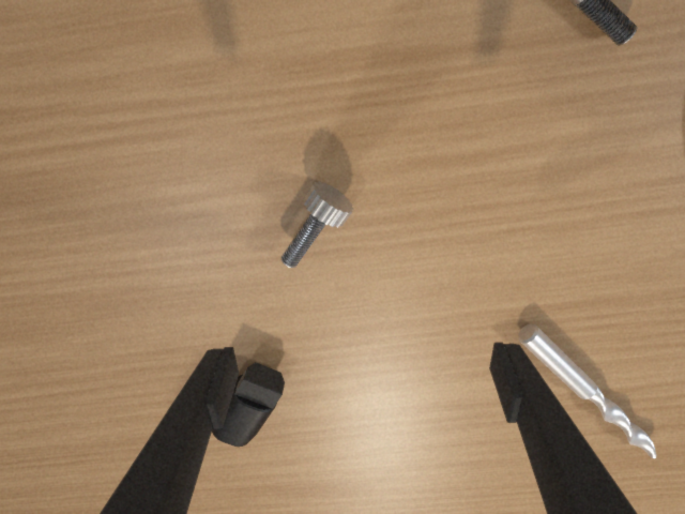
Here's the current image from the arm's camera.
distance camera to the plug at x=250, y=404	17 centimetres
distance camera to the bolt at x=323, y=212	13 centimetres
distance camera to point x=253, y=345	18 centimetres
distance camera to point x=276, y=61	13 centimetres
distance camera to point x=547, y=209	14 centimetres
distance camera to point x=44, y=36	13 centimetres
